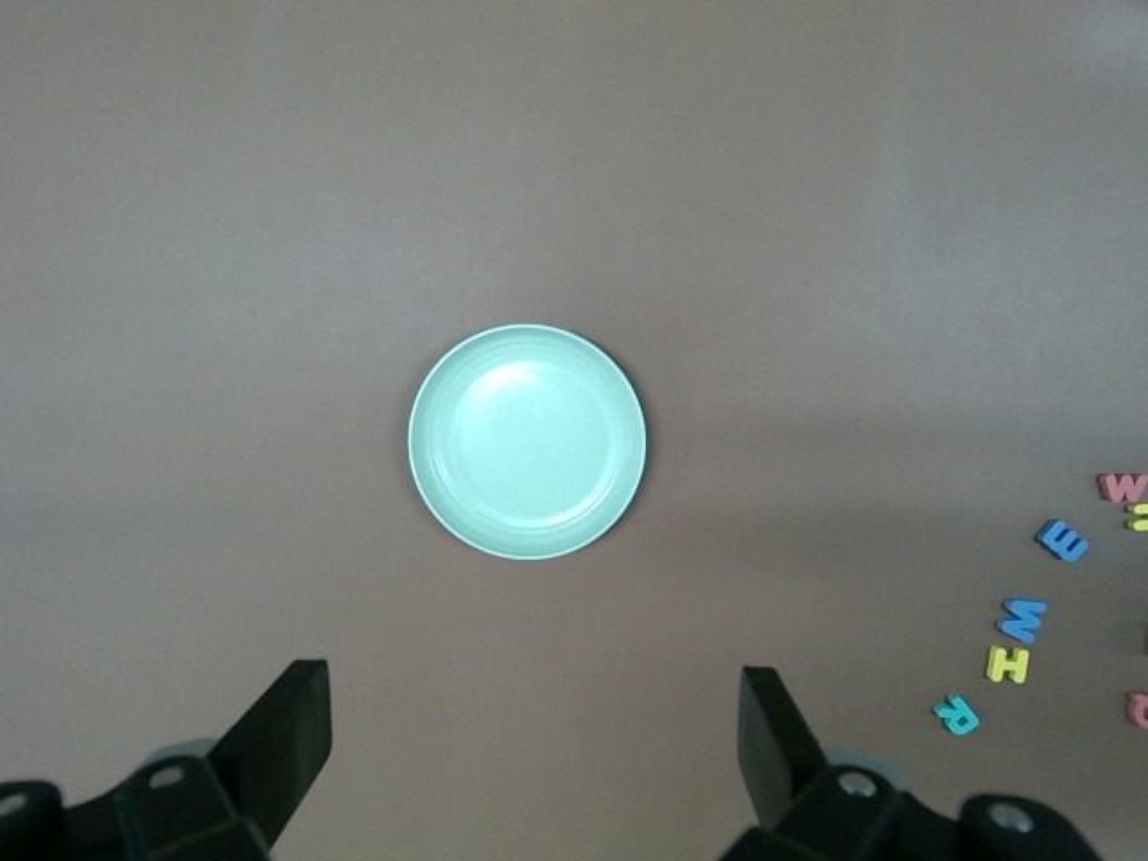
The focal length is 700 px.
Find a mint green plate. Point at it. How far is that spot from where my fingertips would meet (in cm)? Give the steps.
Where the fingertips would meet: pixel (536, 701), depth ~ 16.4 cm
Mint green plate: pixel (528, 429), depth ~ 60.3 cm
Ahead = object depth - fingertip depth = 60.3 - 16.4 = 43.9 cm
Right of the fingertips ~ -3.4 cm
Down from the fingertips ~ -7.0 cm
Distance = sqrt(ahead**2 + right**2 + down**2) = sqrt(43.9**2 + (-3.4)**2 + (-7.0)**2) = 44.6 cm
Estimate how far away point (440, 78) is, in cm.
57.4
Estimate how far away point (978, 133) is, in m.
0.571
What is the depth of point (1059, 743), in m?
0.634
